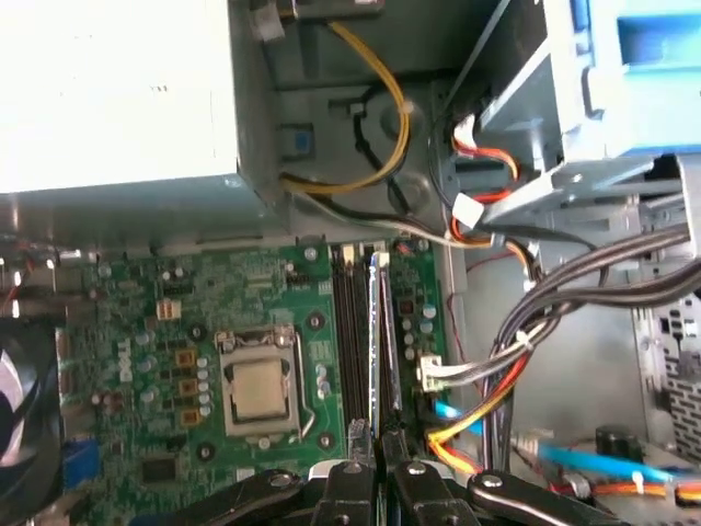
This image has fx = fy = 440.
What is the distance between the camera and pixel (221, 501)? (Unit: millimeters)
100 millimeters.

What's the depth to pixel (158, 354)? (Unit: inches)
10.7 inches.

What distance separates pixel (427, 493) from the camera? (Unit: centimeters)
9.8 centimeters.

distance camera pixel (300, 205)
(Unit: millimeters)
291 millimeters.

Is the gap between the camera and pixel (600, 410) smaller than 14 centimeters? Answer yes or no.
No.

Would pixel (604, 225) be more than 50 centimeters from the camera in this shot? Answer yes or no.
No.

